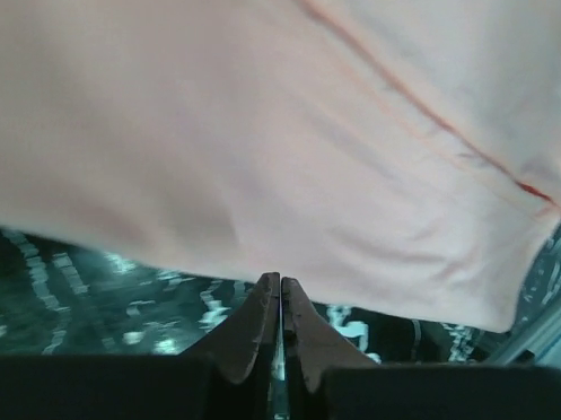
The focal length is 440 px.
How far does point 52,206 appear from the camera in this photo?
0.458 ft

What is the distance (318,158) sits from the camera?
19.7 centimetres

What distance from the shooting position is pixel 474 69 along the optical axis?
24.3 centimetres

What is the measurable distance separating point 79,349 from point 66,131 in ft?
0.268

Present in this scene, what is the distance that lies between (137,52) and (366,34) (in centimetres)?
9.9

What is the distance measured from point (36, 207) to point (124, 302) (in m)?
0.050

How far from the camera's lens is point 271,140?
17.9 cm

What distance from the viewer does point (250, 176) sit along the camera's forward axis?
0.180 m

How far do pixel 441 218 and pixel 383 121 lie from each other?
0.093 m

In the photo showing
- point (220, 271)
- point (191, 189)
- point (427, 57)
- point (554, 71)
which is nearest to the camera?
point (191, 189)

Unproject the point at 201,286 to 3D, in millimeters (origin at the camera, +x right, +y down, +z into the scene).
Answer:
(-33, 32, 186)

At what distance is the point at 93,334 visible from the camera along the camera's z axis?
0.537 feet

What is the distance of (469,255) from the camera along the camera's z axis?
31.3 centimetres

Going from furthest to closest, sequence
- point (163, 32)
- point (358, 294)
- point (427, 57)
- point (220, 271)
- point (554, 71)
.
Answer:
point (554, 71), point (358, 294), point (427, 57), point (220, 271), point (163, 32)

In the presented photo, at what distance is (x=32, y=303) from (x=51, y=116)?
2.48 inches

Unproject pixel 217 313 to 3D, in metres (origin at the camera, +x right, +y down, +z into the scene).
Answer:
(-0.028, 0.047, 0.196)

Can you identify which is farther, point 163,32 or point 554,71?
point 554,71

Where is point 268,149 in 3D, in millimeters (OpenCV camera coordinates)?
(-5, -24, 180)

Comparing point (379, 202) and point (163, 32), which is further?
point (379, 202)

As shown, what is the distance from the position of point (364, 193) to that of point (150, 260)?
111 millimetres

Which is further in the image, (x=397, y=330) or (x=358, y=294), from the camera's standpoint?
(x=397, y=330)

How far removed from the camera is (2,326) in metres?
0.144

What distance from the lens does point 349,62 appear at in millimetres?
188
